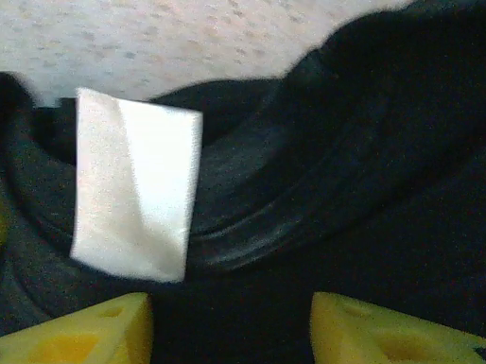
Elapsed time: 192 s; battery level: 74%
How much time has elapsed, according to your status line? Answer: 192 s
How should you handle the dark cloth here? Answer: I should pinch a fold of it gently and lift slowly so it doesn't snag or slip.
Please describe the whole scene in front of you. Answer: Dark, rumpled fabric fills most of the view, with a plain white tag lying over its folds on the left. Behind it is a light, speckled surface. The tips of two yellow gripper fingers reach in from the bottom corners.
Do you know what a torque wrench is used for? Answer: It is used to tighten a bolt or nut to a specific torque.
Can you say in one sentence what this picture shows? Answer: A dark piece of fabric with a blank white tag lies on a pale speckled surface, with my yellow gripper fingers showing at the bottom.
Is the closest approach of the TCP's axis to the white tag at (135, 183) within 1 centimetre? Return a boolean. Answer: false
